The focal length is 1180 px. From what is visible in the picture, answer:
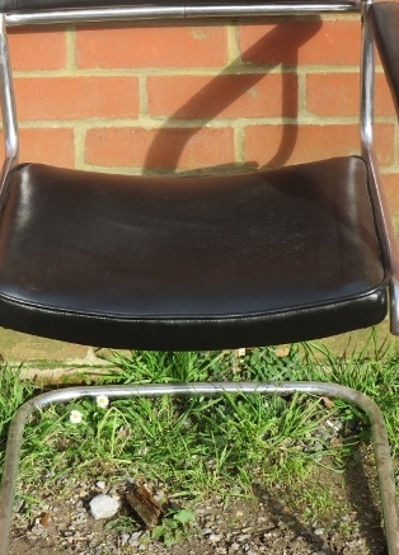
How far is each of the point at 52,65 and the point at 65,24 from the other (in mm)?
84

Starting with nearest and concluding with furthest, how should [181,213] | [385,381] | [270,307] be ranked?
[270,307], [181,213], [385,381]

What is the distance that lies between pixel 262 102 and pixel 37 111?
1.45 ft

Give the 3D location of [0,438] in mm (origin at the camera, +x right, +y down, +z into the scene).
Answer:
(-386, 313, 2307)

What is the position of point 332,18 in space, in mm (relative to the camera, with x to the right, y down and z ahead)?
(252, -492, 2234)

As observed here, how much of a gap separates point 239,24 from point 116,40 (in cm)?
24

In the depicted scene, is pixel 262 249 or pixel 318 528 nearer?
pixel 262 249

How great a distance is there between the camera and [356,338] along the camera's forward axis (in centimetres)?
250

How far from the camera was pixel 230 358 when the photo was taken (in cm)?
247

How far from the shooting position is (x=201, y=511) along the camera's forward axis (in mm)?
2152

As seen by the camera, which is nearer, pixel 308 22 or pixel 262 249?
pixel 262 249

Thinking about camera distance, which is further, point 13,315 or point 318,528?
point 318,528

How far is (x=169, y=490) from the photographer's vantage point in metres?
2.20

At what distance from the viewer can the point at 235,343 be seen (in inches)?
64.7

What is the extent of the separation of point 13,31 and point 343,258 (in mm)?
892

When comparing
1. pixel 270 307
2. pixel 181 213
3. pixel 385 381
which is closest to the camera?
pixel 270 307

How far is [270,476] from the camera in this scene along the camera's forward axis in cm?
221

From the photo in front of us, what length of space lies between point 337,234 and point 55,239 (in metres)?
0.43

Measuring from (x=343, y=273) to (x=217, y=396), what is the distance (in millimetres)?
765

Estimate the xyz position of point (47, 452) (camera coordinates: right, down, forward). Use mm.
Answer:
(-289, 333, 2262)

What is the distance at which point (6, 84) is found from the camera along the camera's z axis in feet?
6.85

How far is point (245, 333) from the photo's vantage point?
163 centimetres

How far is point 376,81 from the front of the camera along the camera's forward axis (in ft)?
7.51
